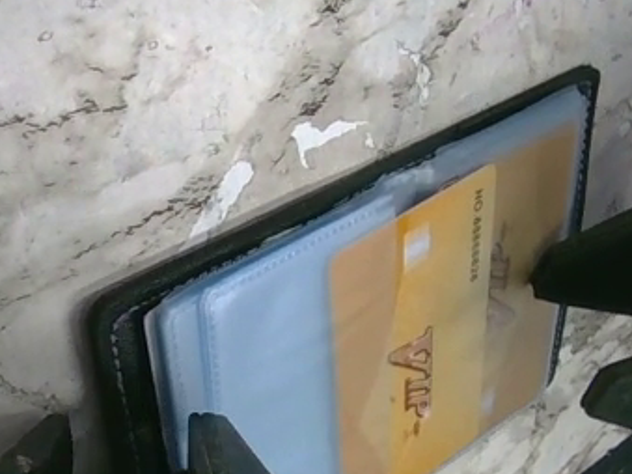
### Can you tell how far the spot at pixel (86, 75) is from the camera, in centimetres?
From the lens, the spot at pixel (86, 75) is about 12.5 centimetres away.

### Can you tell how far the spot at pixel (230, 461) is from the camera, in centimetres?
From the lens, the spot at pixel (230, 461) is about 11.1 centimetres away.

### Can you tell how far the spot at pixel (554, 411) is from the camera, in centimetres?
From the lens, the spot at pixel (554, 411) is about 30.5 centimetres away.

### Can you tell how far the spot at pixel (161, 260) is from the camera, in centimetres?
From the lens, the spot at pixel (161, 260) is about 14.8 centimetres away.

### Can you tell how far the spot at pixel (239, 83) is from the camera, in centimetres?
From the lens, the spot at pixel (239, 83) is about 14.8 centimetres away.

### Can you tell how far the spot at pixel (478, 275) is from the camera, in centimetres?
From the lens, the spot at pixel (478, 275) is about 21.2 centimetres away.

